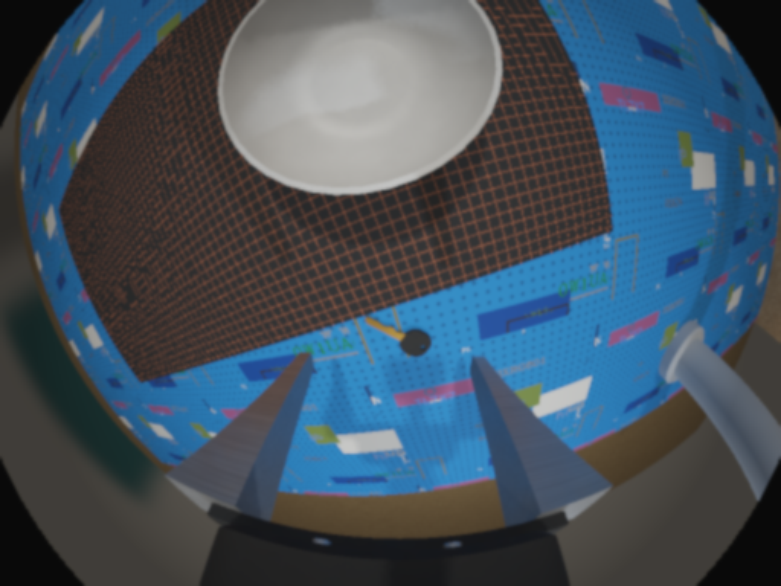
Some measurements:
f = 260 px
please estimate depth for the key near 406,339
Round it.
0.19m.
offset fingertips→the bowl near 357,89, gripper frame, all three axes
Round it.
0.02m to the left, then 0.15m up, then 0.04m forward.
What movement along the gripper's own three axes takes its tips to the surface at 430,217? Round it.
0.02m to the right, then 0.07m up, then 0.04m forward.
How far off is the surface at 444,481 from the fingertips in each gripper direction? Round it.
0.07m to the right, then 0.26m down, then 0.05m forward.
